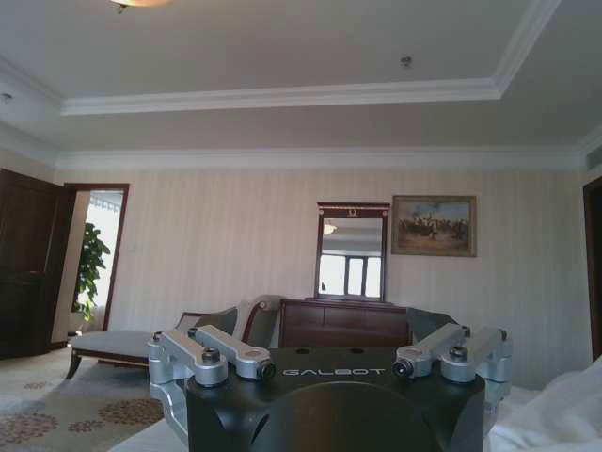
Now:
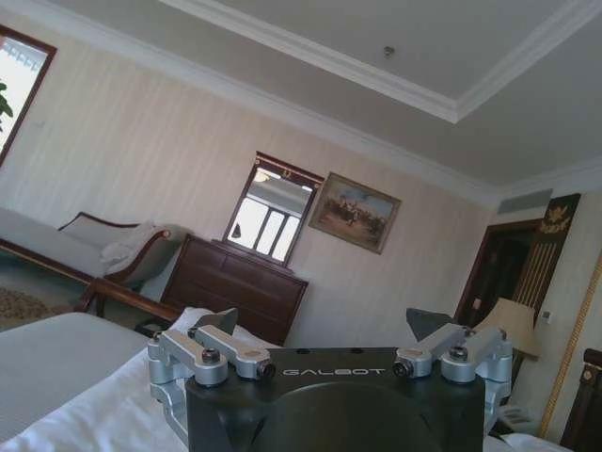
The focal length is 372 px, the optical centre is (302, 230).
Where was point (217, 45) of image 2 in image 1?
[252, 125]
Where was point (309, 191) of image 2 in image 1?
[380, 222]
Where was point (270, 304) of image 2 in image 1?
[382, 343]
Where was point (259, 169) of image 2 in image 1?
[325, 218]
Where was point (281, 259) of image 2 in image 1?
[376, 295]
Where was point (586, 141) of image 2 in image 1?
out of view
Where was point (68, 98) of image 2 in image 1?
[147, 219]
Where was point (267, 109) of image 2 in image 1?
[313, 163]
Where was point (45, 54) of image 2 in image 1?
[121, 192]
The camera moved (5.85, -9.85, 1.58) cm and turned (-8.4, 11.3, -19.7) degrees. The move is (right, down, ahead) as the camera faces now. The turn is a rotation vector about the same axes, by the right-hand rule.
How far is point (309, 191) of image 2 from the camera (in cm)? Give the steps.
Same point in image 1: (380, 222)
Lens distortion: small
With the camera's turn undone = (380, 222) rotated by (8.4, -11.3, 19.7) degrees = (315, 183)
Shift in y = 183 - 191 = -8 px, too small to triangulate
Depth ≈ 379.1 cm
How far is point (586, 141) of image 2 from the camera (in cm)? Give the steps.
Same point in image 1: out of view, so can't triangulate
Depth ≈ 251.7 cm
